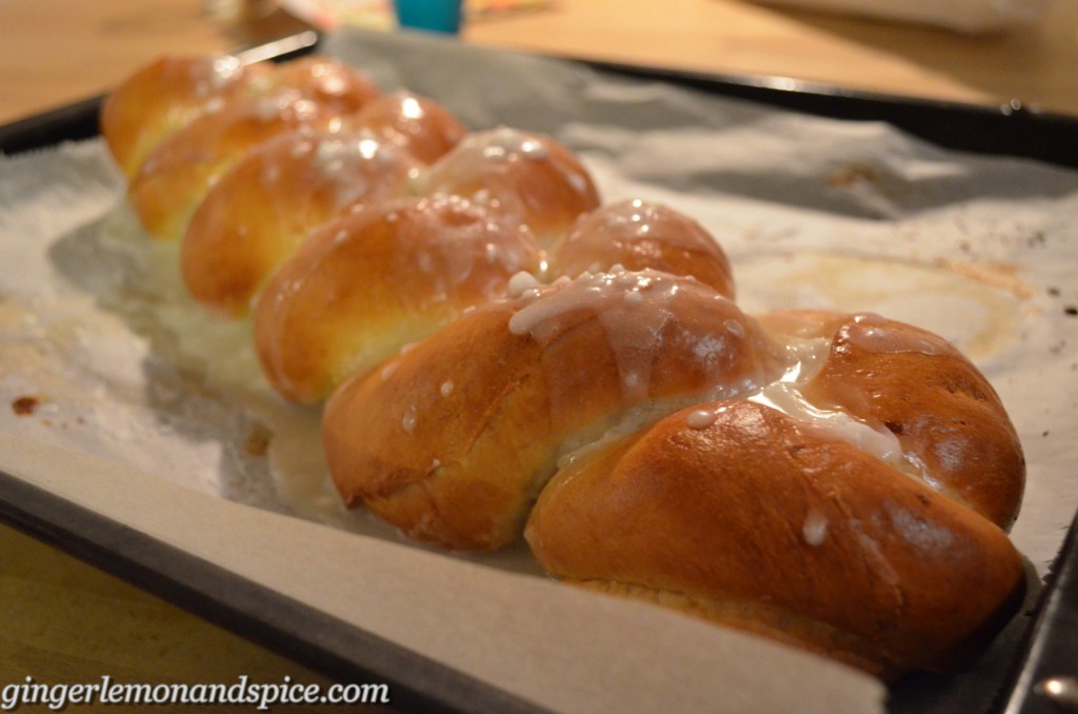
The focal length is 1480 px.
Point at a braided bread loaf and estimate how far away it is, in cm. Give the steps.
Location: (594, 380)
Opposite edges: (102, 121), (1021, 587)
Span in the image = sqrt((1021 - 102)^2 + (587 - 121)^2) = 1030 px
Real span ≈ 27.0 cm
Depth = focal length * real span / span in the image = 1480 * 27.0 / 1030 = 38.8 cm
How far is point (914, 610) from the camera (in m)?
0.326
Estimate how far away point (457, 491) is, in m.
0.394
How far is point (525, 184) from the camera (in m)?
0.510
